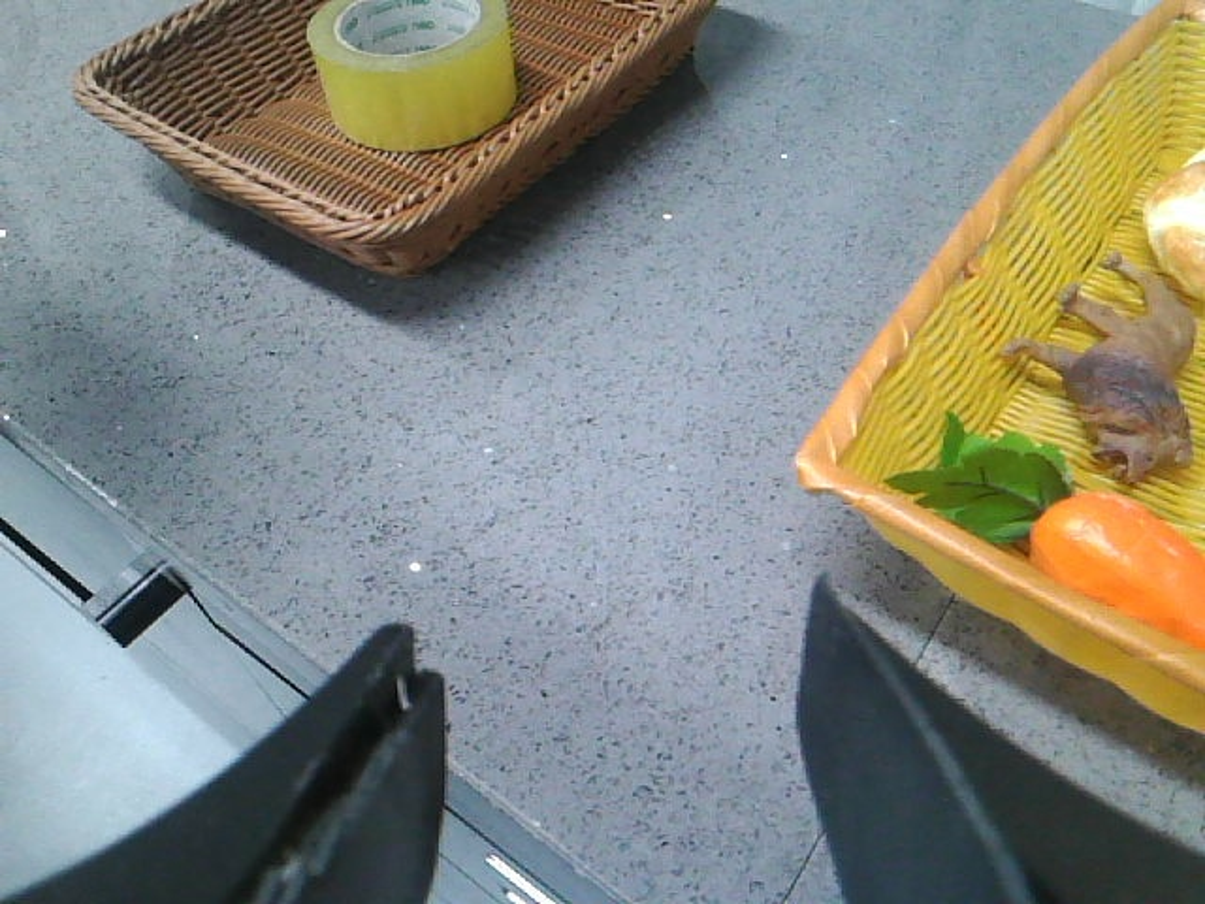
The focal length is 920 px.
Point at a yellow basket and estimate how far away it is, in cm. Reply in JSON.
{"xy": [1064, 206], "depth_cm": 42.9}
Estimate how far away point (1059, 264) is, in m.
0.426
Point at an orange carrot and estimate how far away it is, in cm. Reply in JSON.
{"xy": [1102, 545], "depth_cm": 30.2}
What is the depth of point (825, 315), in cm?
44.8
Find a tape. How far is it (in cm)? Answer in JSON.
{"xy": [417, 74], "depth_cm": 48.9}
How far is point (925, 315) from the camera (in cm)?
35.3
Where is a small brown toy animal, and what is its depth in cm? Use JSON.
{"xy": [1119, 385], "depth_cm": 35.8}
